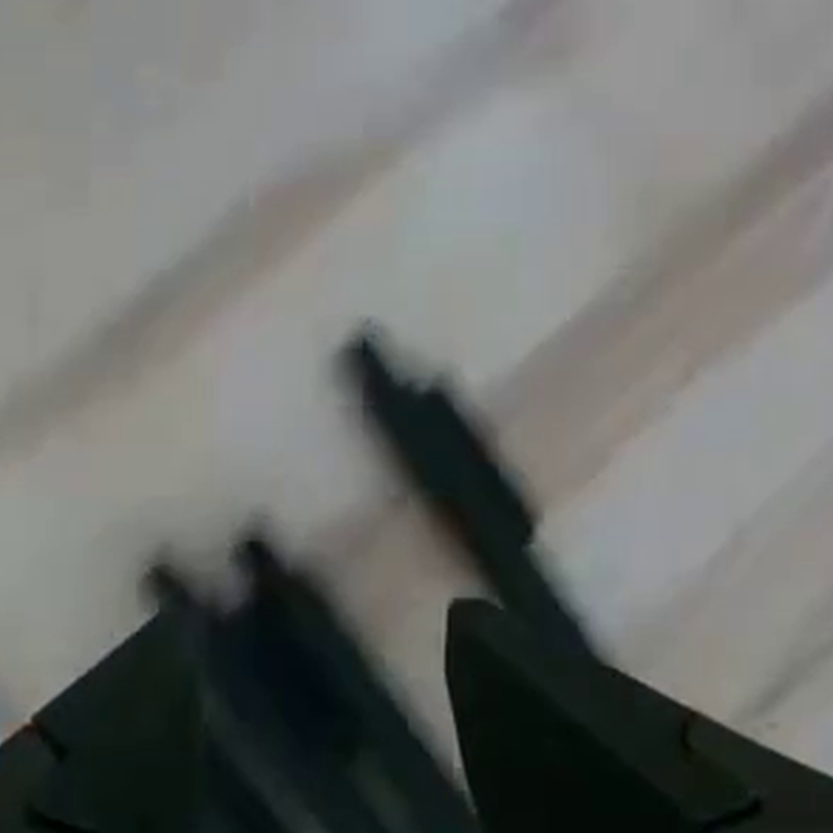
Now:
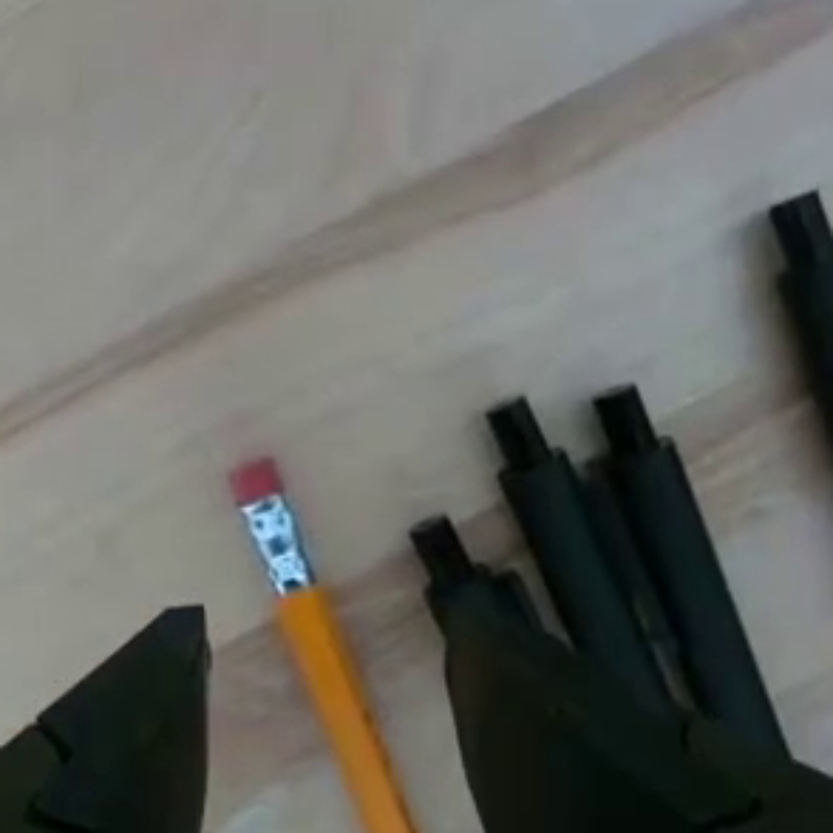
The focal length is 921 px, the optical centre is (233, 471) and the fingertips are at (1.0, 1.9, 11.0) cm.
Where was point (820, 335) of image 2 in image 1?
[410, 442]
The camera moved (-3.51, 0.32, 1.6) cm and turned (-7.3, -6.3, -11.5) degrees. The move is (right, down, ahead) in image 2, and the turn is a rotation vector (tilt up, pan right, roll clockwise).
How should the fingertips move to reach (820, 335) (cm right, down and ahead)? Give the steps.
Match in image 1: (410, 442)
Lens distortion: small
Corrected for the turn = (410, 442) rotated by (7.3, 6.3, 11.5) degrees = (534, 370)
Parallax in x = 534 − 820 = -286 px
Pixels from centre = 534 − 233 = 301 px
Depth = (focal length × move right − pixels from centre × move ahead) ÷ parallax = (921 × (-3.51) − 301 × 1.6) ÷ (-286) = (-3232.71 − 481.6) ÷ (-286) = -3714.31 ÷ (-286) = 13.0 cm
Right of the camera = (x − centre x) × depth ÷ focal length = (820 − 233) × 13.0 ÷ 921 = 8.3 cm
Down from the camera = (y − centre y) × depth ÷ focal length = (335 − 471) × 13.0 ÷ 921 = -1.9 cm
Offset = (right, down, depth) − fingertips = (8.3, -1.9, 13.0) − (1.0, 1.9, 11.0) = (7.3, -3.8, 2.0) cm
Between the fingers? no
